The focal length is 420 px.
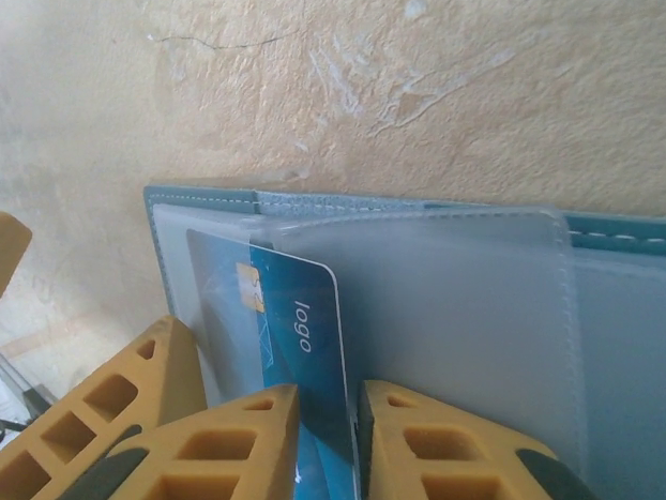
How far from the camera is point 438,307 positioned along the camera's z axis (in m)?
0.076

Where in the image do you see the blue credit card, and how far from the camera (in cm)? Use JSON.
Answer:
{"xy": [306, 343], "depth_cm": 9.3}

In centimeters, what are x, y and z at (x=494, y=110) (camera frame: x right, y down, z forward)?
(2.4, -2.1, 6.3)

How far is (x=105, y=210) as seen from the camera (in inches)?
6.62

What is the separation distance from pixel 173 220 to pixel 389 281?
75mm

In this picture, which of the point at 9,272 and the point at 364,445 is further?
the point at 9,272

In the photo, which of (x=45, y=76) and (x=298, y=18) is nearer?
(x=298, y=18)

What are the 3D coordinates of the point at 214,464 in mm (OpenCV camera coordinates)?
(-17, 31, 61)

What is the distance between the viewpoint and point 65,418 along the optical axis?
0.098 m

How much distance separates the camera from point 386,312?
0.083 meters

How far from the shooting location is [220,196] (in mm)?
114

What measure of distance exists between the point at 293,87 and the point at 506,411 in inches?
2.90

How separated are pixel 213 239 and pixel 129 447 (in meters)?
0.058

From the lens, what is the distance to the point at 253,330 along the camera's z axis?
110 millimetres

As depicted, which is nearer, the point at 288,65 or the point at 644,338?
the point at 644,338

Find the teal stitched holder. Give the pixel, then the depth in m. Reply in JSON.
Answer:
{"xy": [632, 232], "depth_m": 0.056}

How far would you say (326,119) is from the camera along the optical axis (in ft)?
0.274

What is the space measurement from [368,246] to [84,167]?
14.2 centimetres

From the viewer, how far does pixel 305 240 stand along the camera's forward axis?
9.1 centimetres
